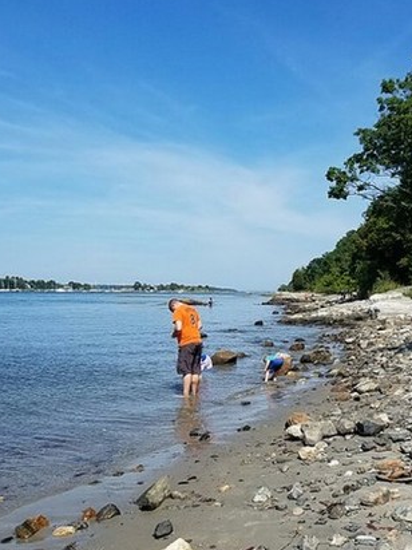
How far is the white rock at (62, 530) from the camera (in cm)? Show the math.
Endpoints: (52, 532), (75, 529)
Physical span ~ 24.6 cm
Span in the image = sqrt((75 - 52)**2 + (532 - 529)**2) = 23 px
Focal length ~ 640 px
Depth = focal length * physical span / span in the image = 640 * 24.6 / 23 = 684.5 cm
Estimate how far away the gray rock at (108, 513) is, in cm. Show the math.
Endpoints: (95, 519), (119, 509)
Physical span ~ 28.8 cm
Span in the image = sqrt((119 - 95)**2 + (519 - 509)**2) = 26 px
Depth = focal length * physical span / span in the image = 640 * 28.8 / 26 = 708.9 cm
